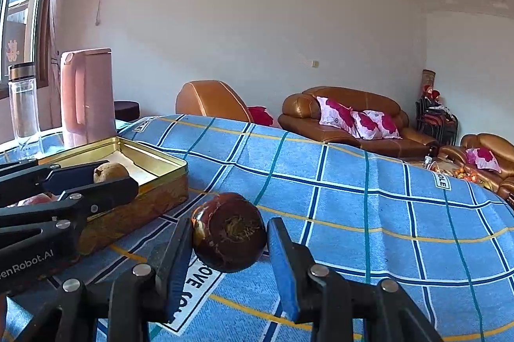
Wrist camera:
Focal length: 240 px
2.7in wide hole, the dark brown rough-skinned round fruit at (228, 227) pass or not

Yes.

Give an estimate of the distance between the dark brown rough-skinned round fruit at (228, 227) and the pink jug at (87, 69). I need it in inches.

~18.2in.

